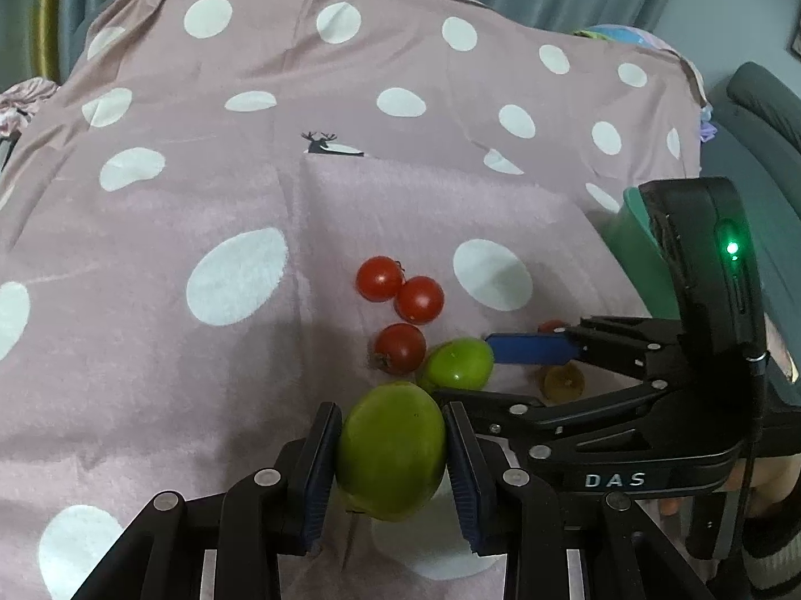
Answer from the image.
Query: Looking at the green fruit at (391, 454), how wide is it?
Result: About 0.032 meters.
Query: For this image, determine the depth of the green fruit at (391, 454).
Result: About 0.092 meters.
